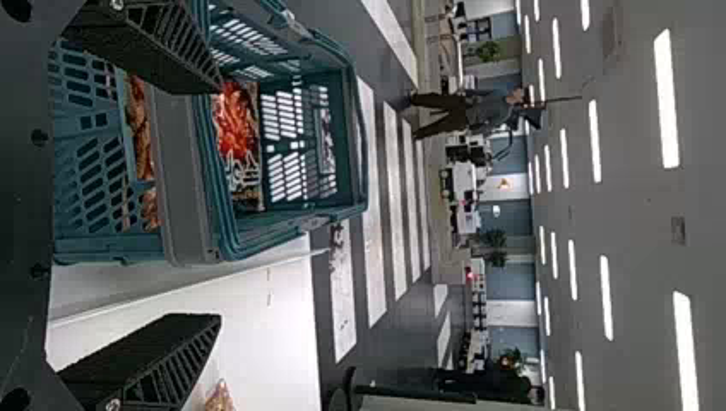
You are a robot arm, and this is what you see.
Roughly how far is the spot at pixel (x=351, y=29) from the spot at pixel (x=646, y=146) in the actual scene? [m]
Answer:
Approximately 3.330 m.
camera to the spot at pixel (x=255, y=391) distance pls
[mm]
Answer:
That's 505 mm.
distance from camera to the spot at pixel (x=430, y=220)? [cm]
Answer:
Roughly 673.8 cm from the viewpoint.
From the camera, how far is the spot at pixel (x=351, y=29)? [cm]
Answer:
I'd estimate 329.2 cm.
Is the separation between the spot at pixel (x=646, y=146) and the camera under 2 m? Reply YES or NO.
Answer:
NO.
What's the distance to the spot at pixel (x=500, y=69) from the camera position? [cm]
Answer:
1189.7 cm from the camera.
